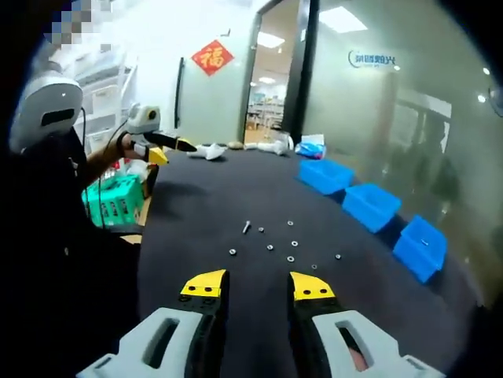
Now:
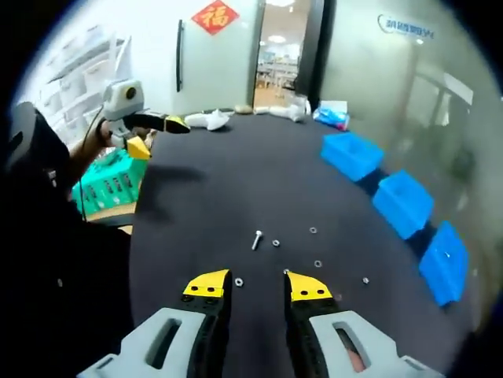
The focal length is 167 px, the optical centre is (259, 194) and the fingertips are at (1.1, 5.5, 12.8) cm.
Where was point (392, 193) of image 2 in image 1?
[360, 197]
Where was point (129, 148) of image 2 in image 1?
[150, 155]
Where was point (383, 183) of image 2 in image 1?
[350, 190]
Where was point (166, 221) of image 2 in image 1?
[174, 228]
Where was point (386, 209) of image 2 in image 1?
[355, 211]
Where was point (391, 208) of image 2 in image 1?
[360, 209]
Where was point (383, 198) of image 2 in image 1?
[351, 202]
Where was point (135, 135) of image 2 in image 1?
[155, 146]
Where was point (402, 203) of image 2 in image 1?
[370, 204]
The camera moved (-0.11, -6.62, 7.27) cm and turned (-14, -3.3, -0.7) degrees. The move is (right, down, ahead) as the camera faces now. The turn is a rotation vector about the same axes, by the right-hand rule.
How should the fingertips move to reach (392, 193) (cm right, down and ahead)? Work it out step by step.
Same point in image 1: (360, 197)
Lens distortion: significant, but it mostly cancels in the depth
Without the rotation = (360, 197) rotated by (14, 3.3, 0.7) degrees = (377, 156)
Shift in y = 156 − 193 = -37 px
Pixels from centre = 156 − 194 = -38 px
Depth = (focal length × move down − pixels from centre × move ahead) ÷ shift = (167 × (-6.62) − (-38) × 7.27) ÷ (-37) = (-1105.54 − (-276.26)) ÷ (-37) = -829.28 ÷ (-37) = 22.4 cm
Right of the camera ≈ 23.2 cm
Down from the camera ≈ -0.2 cm
From the fingertips = (right, down, depth) − fingertips = (23.2, -0.2, 22.4) − (1.1, 5.5, 12.8) = (22.1, -5.7, 9.6) cm
Between the fingers? no
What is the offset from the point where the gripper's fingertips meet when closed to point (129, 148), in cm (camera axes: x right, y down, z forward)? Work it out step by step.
Same point in image 1: (150, 155)
Lens distortion: too large to triangulate
Depth ≈ 18.2 cm
Right of the camera ≈ -19.1 cm
Down from the camera ≈ -6.7 cm
From the fingertips = (right, down, depth) − fingertips = (-19.1, -6.7, 18.2) − (1.1, 5.5, 12.8) = (-20.2, -12.2, 5.4) cm
Between the fingers? no
